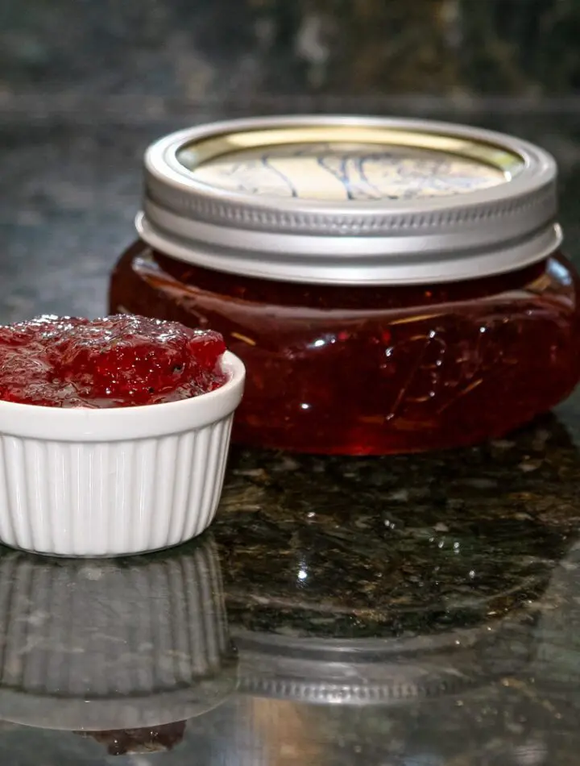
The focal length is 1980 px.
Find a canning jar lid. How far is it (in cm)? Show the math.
Location: (349, 200)
Endpoints: (146, 193), (555, 206)
Size in pixels = sqrt((555 - 146)**2 + (206 - 193)**2) = 409 px
Real size ~ 8.8 cm
Depth = focal length * real size / size in pixels = 1980 * 8.8 / 409 = 42.6 cm
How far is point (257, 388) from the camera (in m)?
0.409
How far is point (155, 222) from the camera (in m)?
0.434
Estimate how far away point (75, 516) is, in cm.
37.1
